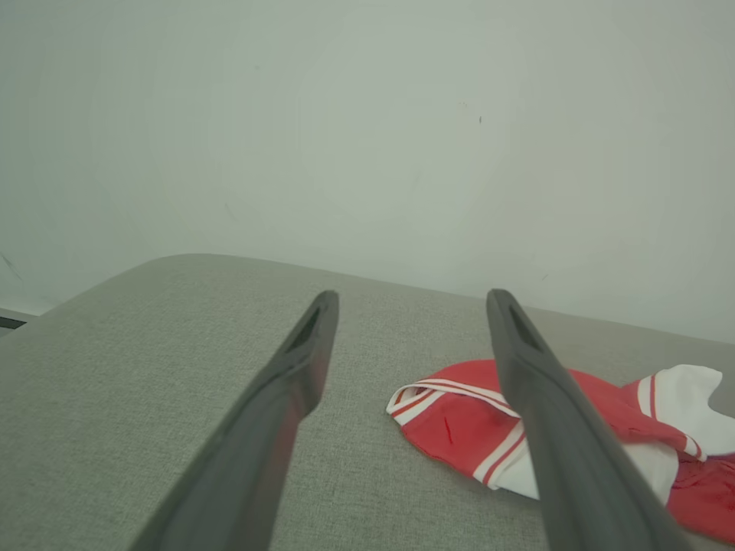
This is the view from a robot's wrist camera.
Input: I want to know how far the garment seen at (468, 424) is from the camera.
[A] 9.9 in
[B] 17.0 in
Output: A
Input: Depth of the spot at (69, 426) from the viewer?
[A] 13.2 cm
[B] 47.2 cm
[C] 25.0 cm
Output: C
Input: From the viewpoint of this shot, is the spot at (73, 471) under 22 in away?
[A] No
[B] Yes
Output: B
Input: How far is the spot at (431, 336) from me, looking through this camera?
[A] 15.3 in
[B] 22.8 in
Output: A
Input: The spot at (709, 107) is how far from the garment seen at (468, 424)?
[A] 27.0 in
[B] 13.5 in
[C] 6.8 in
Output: A
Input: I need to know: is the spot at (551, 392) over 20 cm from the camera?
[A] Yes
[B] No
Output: B
